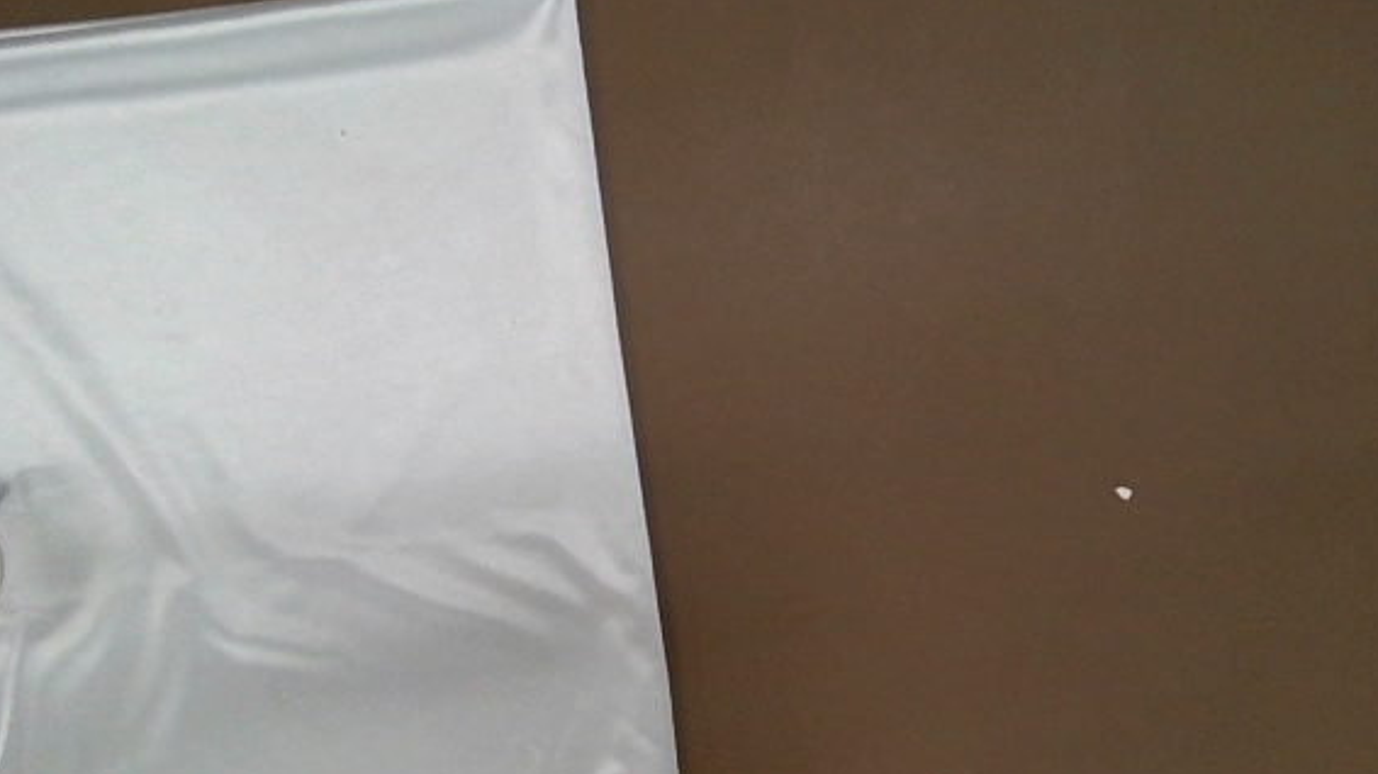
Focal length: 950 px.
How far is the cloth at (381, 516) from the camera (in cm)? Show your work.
Real size ≈ 41.2 cm
Edges: (0, 543), (638, 499)
Apparent size = √((638 - 0)² + (543 - 499)²) = 640 px
Depth = focal length × real size / apparent size = 950 × 41.2 / 640 = 61.2 cm
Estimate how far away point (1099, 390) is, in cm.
58.7
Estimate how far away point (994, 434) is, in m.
0.59
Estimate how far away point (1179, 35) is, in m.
0.56
